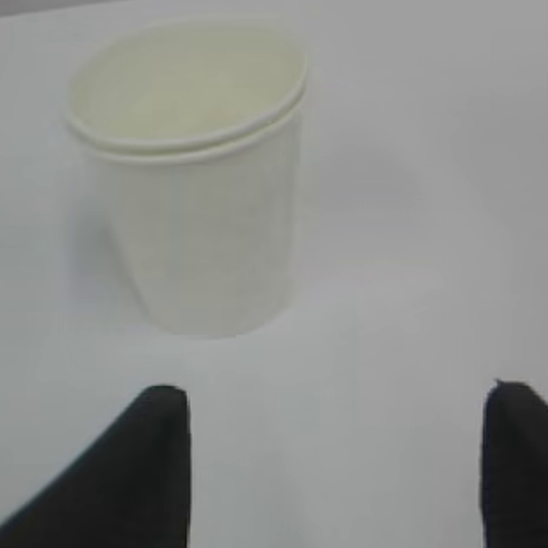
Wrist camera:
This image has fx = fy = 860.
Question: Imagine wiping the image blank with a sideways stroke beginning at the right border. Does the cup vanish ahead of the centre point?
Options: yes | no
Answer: no

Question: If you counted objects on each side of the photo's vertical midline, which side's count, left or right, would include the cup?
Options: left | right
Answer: left

